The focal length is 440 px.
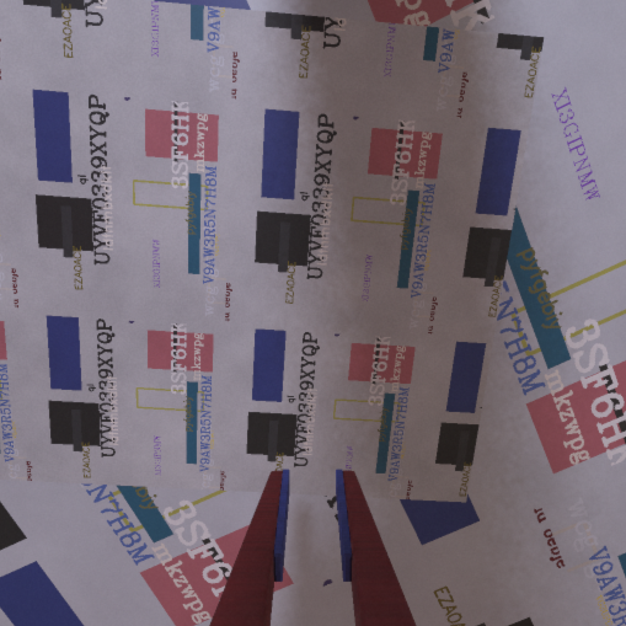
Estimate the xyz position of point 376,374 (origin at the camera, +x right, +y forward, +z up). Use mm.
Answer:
(30, 206, -29)

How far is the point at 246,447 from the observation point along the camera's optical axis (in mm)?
212

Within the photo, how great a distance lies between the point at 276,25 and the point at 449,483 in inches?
8.59

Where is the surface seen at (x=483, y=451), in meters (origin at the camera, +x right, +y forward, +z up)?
(0.084, 0.216, -0.068)

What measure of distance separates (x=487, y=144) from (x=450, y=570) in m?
0.21

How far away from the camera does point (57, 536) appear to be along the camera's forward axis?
22.0 cm

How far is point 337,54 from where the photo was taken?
0.579 feet

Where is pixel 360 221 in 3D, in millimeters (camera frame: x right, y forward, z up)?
(21, 191, 39)

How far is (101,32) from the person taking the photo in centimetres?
17.3

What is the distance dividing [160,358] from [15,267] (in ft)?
0.24

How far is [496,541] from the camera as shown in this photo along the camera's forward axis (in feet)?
0.74

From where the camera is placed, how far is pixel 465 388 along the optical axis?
208 millimetres

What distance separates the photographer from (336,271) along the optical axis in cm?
19.5

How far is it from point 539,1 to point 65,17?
184 millimetres

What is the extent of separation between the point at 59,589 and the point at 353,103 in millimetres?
275

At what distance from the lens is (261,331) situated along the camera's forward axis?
20.0 cm

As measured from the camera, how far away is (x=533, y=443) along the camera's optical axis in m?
0.22

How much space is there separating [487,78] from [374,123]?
4.9 centimetres
